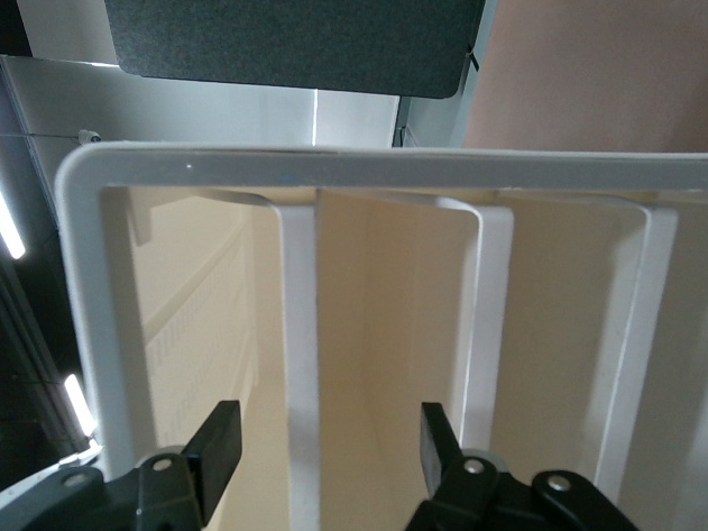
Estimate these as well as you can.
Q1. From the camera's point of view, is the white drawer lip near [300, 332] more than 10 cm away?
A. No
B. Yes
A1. B

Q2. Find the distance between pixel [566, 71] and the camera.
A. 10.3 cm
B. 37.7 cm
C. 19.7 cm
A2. B

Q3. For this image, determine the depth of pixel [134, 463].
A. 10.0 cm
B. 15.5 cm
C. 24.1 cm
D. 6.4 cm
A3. B

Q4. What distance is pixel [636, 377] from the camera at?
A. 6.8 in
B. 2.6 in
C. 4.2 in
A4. A

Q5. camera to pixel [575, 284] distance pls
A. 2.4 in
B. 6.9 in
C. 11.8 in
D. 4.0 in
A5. B

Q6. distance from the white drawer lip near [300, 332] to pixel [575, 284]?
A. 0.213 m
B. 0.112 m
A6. B

